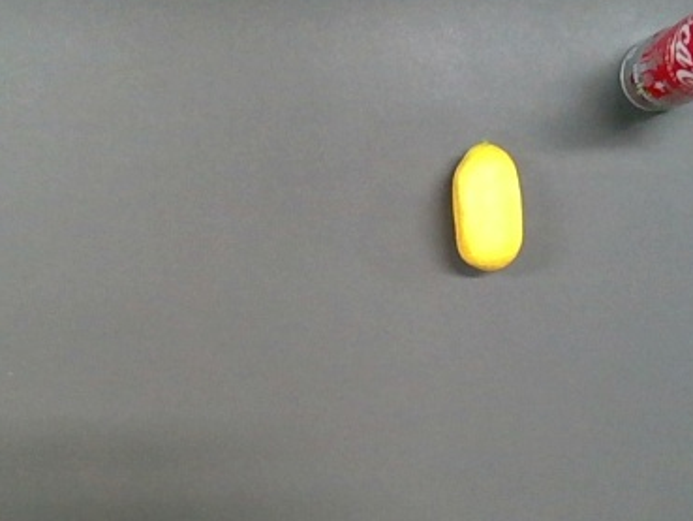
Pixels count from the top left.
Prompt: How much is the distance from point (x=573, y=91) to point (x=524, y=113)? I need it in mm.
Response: about 38 millimeters

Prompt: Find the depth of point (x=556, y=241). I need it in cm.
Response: about 54.3 centimeters

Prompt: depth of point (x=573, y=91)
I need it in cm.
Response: about 53.7 centimeters

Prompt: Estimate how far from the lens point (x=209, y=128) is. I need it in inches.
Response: about 20.8 inches

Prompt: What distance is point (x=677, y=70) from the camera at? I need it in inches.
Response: about 18.0 inches

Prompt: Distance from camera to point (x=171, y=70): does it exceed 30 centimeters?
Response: yes

